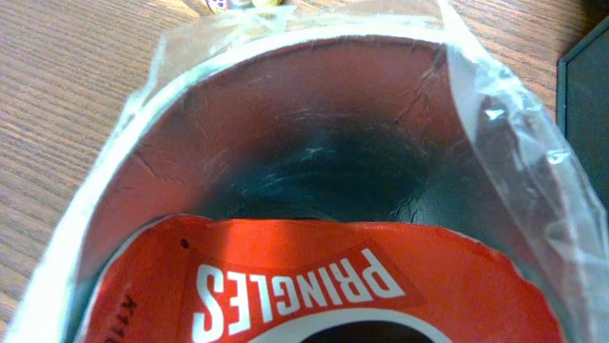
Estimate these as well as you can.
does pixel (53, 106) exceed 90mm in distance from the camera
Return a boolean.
true

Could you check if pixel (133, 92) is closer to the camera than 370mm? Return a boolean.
true

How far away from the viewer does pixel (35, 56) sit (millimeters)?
161mm

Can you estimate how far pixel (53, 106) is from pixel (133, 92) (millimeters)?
38mm

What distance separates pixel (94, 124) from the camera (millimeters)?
148mm

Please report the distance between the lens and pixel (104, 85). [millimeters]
157mm

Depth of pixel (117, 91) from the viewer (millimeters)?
156mm

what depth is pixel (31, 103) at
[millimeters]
150mm

